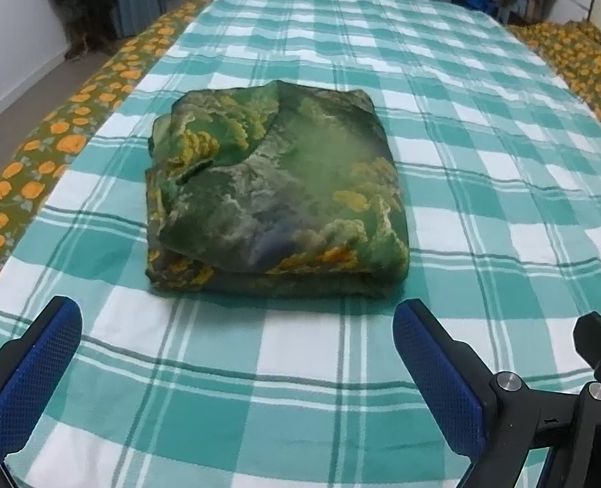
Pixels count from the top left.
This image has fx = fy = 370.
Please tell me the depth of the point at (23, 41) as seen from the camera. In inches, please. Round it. About 56 inches from the camera.
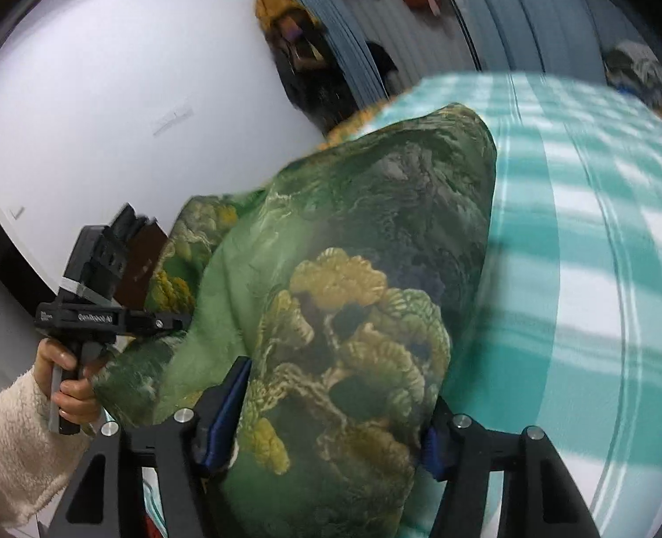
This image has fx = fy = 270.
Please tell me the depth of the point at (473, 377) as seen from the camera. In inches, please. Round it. About 6 inches from the camera.
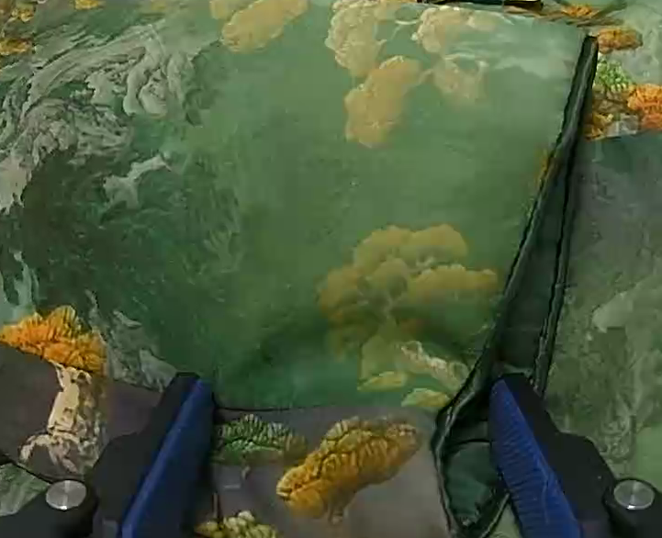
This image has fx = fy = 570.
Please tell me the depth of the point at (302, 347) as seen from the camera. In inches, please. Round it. About 4 inches from the camera.
